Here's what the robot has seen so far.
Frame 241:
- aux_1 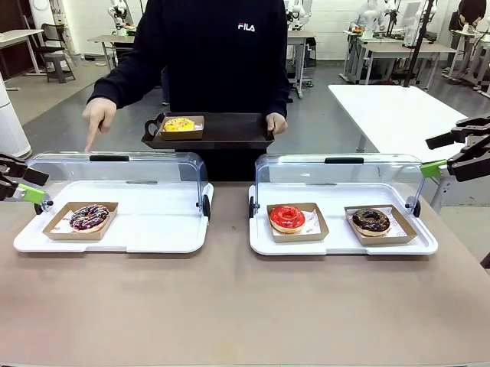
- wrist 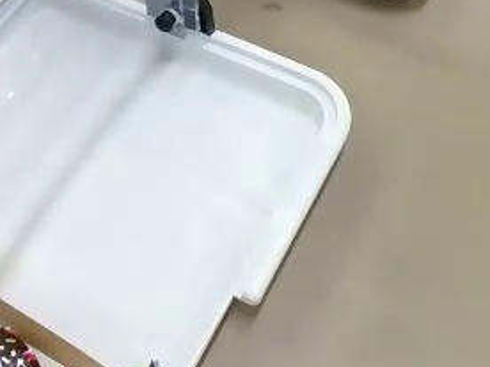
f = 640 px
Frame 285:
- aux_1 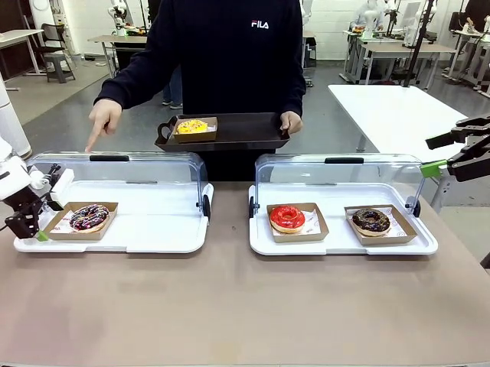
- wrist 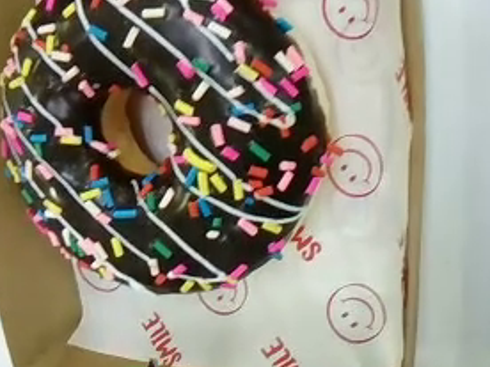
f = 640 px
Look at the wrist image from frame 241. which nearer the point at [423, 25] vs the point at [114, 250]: point at [114, 250]
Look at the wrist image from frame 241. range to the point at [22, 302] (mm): 395
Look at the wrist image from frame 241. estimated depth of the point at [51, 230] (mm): 420
